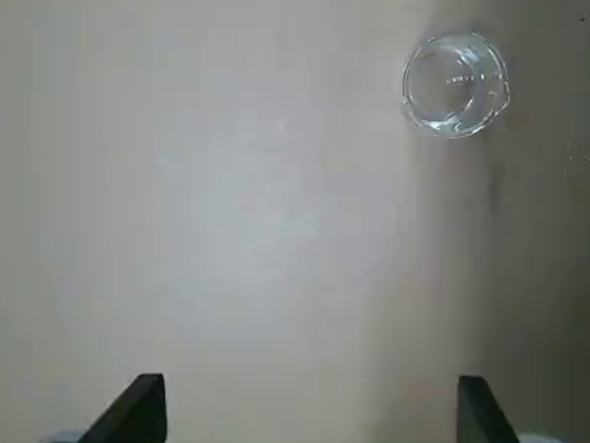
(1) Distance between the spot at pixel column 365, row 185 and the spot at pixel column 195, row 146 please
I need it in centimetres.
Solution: About 20.6 cm
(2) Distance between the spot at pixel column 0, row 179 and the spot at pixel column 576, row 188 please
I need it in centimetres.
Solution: About 69.6 cm
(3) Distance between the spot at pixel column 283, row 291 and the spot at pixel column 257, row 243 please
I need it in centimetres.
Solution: About 6.9 cm
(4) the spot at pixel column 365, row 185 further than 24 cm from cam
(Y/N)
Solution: Y
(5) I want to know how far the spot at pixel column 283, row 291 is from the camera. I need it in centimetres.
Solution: About 63.3 cm
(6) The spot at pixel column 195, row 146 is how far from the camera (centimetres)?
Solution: About 59.9 cm
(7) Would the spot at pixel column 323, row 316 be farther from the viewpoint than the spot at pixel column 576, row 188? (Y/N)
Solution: Y
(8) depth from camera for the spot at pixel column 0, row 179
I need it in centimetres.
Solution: About 64.5 cm
